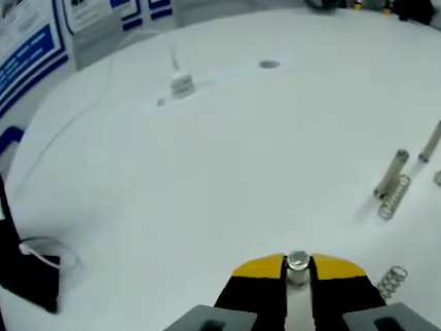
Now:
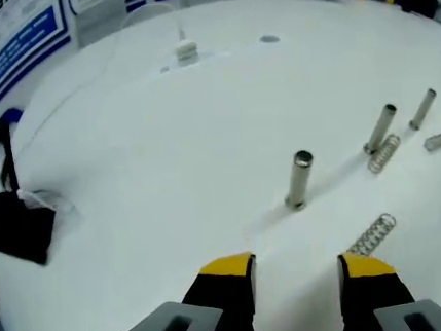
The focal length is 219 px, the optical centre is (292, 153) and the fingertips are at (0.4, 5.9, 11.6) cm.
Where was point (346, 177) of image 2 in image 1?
[357, 225]
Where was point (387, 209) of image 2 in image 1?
[398, 255]
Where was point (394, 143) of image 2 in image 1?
[405, 184]
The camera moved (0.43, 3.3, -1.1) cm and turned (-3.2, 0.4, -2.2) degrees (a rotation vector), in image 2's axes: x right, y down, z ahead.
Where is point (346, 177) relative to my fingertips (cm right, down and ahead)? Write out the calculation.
In image 1: (357, 225)
Lens distortion: too large to triangulate
Depth by eye ≈ 19.5 cm
Right of the camera ≈ 5.0 cm
Down from the camera ≈ 2.2 cm
From the fingertips = (right, down, depth) - fingertips = (5.0, 2.2, 19.5) - (0.4, 5.9, 11.6) = (4.6, -3.7, 7.9) cm
If I closed now, would that point be between the fingertips? no
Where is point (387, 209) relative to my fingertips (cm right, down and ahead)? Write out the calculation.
In image 1: (398, 255)
Lens distortion: too large to triangulate
Depth by eye ≈ 17.5 cm
Right of the camera ≈ 8.3 cm
Down from the camera ≈ 4.9 cm
From the fingertips = (right, down, depth) - fingertips = (8.3, 4.9, 17.5) - (0.4, 5.9, 11.6) = (7.9, -1.0, 5.9) cm
If I closed now, would that point be between the fingertips? no
